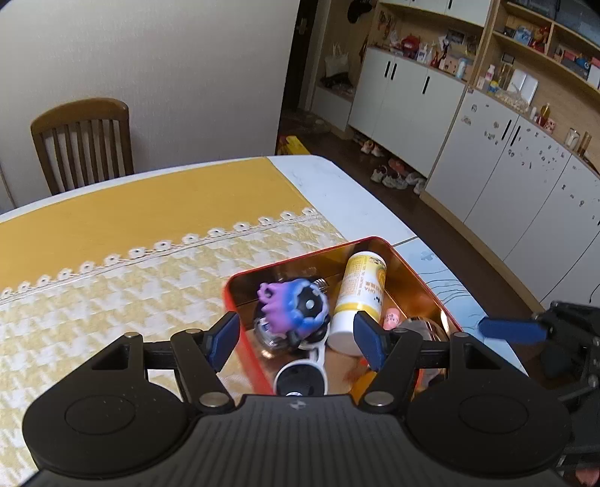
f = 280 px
Along the camera's viewing axis, pixel (154, 221) is 34 cm out.
In terms of distance to the camera, between pixel (80, 305) and pixel (429, 174) the larger belongs to pixel (429, 174).
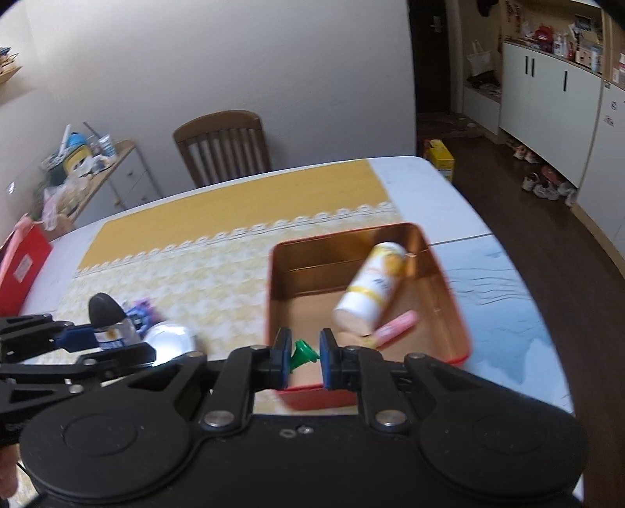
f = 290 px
Along the camera's viewing axis, pixel (122, 329) is 14 cm out.
In terms of distance to the camera, between pixel (308, 140) and pixel (508, 145) the larger belongs to pixel (508, 145).
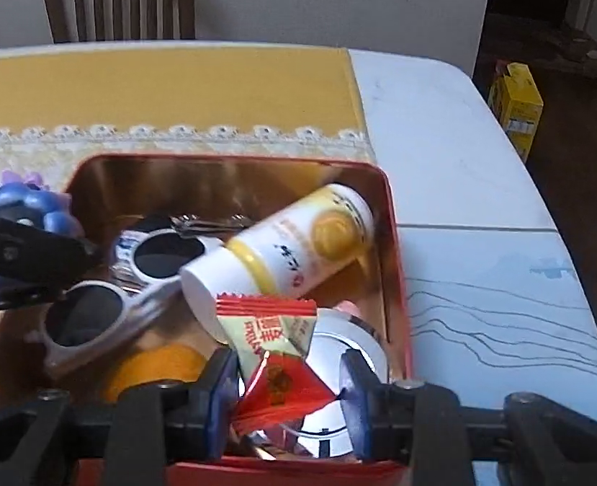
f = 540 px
Along the camera's viewing axis, pixel (122, 120) is 44 cm out.
In terms of distance to the camera, between pixel (172, 35) and pixel (497, 453) the larger belongs to pixel (172, 35).
